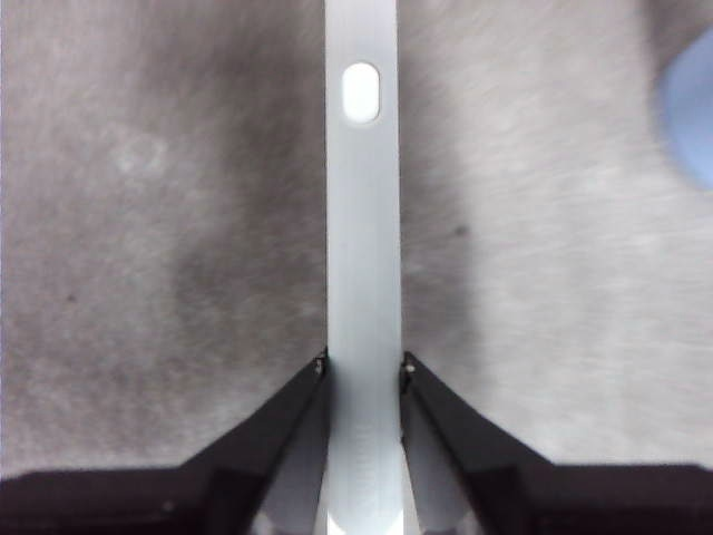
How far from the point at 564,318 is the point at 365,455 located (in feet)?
0.281

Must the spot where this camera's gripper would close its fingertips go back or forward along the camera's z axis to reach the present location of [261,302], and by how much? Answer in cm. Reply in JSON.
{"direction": "forward", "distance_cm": 1.9}

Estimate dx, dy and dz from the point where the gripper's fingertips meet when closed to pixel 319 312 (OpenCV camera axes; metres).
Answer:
(-0.014, -0.013, 0.021)

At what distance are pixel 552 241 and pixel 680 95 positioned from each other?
63 millimetres

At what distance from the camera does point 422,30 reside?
169 mm

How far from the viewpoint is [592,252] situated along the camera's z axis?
170mm

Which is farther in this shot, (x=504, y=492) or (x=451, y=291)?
(x=451, y=291)

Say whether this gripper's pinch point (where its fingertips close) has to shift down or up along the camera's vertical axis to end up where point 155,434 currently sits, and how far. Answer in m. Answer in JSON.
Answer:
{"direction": "down", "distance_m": 0.020}

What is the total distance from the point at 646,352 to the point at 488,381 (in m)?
0.056

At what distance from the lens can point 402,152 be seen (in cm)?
16.4

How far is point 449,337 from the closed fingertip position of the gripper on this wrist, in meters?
0.038

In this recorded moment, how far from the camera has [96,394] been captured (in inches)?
5.64

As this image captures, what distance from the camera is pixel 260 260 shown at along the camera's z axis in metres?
0.153

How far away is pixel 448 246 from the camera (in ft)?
0.534

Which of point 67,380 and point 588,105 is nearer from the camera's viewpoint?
point 67,380

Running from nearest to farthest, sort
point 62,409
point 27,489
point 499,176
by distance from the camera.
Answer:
1. point 27,489
2. point 62,409
3. point 499,176

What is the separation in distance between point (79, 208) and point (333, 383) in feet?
0.302

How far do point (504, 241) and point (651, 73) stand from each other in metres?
0.084

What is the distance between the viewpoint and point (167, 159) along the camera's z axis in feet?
0.499

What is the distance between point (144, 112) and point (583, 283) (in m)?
0.149

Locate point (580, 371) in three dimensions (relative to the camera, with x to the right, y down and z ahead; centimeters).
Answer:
(7.0, 3.4, 16.5)

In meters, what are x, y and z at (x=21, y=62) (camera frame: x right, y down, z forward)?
(-0.101, -0.061, 0.149)

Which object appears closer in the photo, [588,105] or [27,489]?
[27,489]

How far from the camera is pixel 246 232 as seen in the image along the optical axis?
15.3 centimetres

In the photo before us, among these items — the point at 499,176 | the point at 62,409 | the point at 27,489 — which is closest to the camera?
the point at 27,489

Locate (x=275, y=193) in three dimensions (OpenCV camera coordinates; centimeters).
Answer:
(-2.7, -2.3, 15.6)

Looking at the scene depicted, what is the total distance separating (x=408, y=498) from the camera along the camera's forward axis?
153 mm
